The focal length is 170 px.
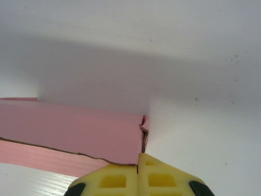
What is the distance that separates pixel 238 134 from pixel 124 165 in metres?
0.177

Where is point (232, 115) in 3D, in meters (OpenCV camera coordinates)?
(0.123, 0.021, 0.199)

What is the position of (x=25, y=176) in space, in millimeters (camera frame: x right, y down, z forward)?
(-136, 101, 217)

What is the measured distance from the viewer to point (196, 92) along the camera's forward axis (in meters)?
0.207

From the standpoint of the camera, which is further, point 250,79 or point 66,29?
point 66,29

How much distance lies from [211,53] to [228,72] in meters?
0.032

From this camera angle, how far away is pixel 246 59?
0.671 ft

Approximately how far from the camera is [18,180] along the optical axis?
21.8 cm

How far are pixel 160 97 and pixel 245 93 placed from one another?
0.103 m

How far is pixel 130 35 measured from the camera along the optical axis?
0.223 metres

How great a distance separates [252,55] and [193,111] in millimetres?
102

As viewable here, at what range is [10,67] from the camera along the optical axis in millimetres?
236

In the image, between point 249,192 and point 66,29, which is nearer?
point 249,192

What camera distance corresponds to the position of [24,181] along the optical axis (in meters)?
0.217

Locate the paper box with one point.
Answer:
[72, 130]

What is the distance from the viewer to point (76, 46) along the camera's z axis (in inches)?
9.02

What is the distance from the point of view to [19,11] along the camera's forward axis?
0.244 m

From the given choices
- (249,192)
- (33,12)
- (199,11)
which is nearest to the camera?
(249,192)
